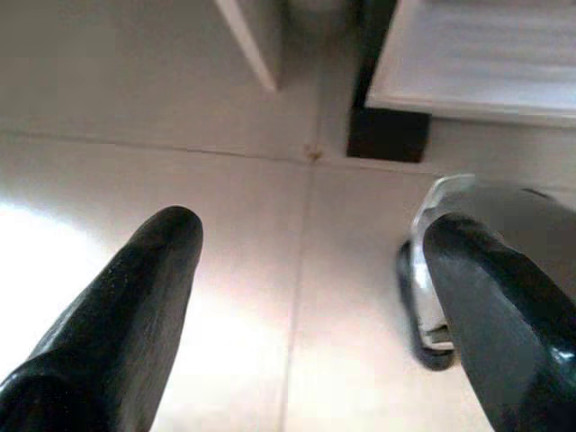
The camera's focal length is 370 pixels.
need distance the pale tiled floor located at column 269, row 225 to the surface at column 485, row 259
Tell me briefly.
Answer: Looks like 0.532 m.
need distance the surface at column 48, row 246 to the surface at column 452, row 88
Tell me briefly.
Answer: Looks like 0.692 m.
need distance the surface at column 165, row 364 to the surface at column 490, row 293
Tell me briefly.
Answer: Looks like 0.069 m.
